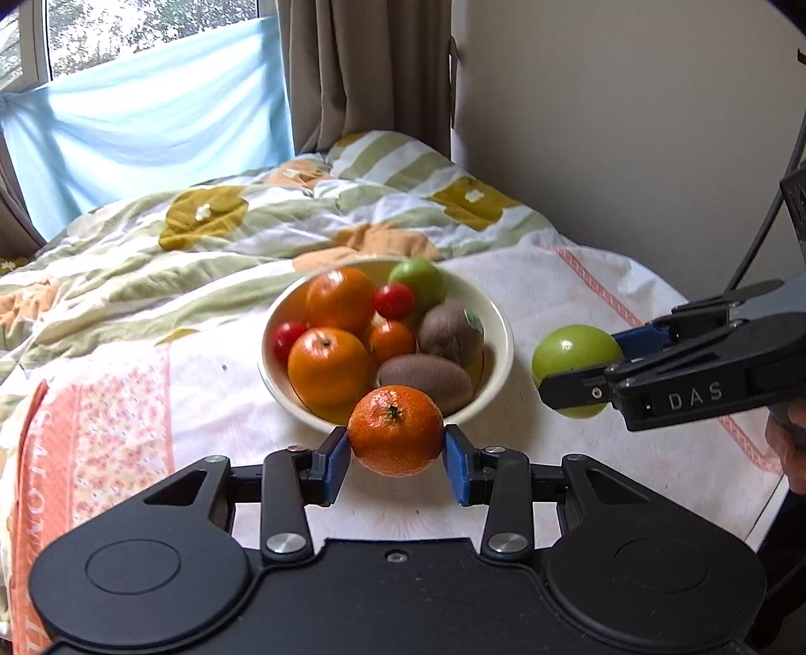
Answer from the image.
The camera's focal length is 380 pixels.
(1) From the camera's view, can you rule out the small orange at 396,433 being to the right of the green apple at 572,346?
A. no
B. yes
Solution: B. yes
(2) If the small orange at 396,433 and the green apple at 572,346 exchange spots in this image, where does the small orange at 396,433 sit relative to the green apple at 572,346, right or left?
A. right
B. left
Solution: A. right
